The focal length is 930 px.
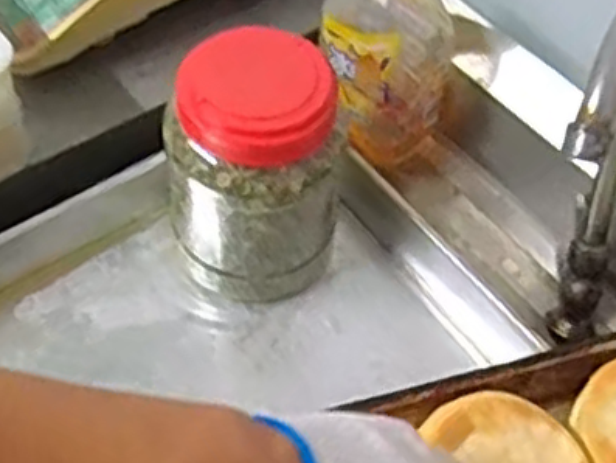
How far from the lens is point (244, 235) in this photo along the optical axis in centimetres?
65.8

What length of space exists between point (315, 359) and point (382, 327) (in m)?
0.060

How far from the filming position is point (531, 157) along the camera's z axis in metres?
0.951

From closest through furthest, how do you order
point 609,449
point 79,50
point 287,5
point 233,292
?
1. point 609,449
2. point 233,292
3. point 79,50
4. point 287,5

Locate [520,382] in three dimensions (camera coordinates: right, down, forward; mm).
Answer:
(139, 98, 625)

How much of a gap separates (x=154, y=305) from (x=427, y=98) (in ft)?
0.933

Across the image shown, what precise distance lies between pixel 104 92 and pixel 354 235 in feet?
0.866

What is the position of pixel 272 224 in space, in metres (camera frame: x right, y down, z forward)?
(-0.025, -0.005, 0.650)

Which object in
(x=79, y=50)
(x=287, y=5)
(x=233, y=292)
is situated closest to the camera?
(x=233, y=292)

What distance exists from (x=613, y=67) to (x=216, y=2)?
1.548 ft

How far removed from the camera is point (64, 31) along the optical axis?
784 mm

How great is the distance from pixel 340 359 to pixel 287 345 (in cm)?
4.2

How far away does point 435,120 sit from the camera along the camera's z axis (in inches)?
32.86

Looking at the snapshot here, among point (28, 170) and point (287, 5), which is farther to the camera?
point (287, 5)

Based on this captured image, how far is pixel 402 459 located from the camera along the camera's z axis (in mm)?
437

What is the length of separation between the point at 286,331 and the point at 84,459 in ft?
1.284

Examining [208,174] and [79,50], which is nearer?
[208,174]

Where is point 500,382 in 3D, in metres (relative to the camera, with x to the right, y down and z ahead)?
(0.121, 0.095, 0.605)

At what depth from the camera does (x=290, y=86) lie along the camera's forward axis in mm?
606

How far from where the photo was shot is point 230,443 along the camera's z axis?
1.225ft

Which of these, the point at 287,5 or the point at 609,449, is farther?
the point at 287,5

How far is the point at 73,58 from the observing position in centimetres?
81.1

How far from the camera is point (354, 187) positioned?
77.5 cm
